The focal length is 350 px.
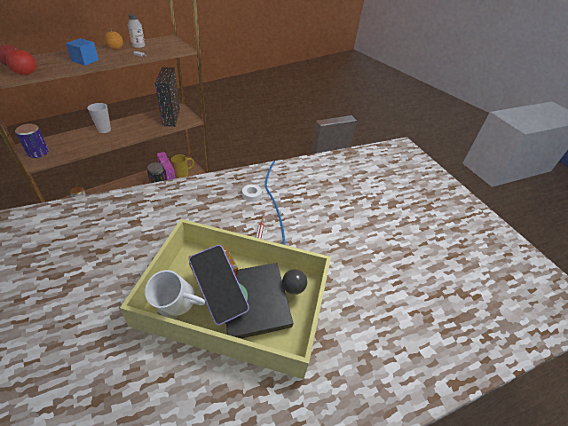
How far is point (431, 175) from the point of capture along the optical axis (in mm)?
1220

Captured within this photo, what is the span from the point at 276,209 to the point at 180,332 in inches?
17.80

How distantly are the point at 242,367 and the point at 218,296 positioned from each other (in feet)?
0.48

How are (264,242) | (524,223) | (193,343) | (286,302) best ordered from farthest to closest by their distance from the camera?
(524,223) > (264,242) > (286,302) > (193,343)

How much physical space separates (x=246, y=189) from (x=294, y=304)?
0.40 metres

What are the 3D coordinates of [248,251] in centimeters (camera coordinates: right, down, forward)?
(-8.7, 9.6, 87.5)

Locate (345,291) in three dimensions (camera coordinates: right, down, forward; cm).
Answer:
(14.9, 18.9, 84.6)

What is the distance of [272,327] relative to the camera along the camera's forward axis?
0.73 m

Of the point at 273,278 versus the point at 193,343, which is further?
the point at 273,278

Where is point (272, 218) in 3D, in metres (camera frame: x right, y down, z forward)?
(-0.034, 0.016, 1.003)

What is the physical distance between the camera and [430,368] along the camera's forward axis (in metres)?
0.73

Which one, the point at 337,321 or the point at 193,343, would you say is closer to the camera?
the point at 193,343

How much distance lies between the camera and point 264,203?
41.17 inches

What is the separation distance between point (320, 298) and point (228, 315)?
19.4 cm

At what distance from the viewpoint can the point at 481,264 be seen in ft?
3.09

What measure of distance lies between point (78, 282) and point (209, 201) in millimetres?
391

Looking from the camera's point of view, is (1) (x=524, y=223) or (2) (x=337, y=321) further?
(1) (x=524, y=223)

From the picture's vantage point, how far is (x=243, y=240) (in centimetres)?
85.2

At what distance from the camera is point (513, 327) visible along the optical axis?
81.4 centimetres

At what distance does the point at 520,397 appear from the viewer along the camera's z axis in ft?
4.86

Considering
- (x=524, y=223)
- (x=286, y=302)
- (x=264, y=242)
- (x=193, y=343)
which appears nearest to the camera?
(x=193, y=343)

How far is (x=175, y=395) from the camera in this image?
0.65 meters

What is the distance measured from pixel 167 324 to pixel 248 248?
265mm
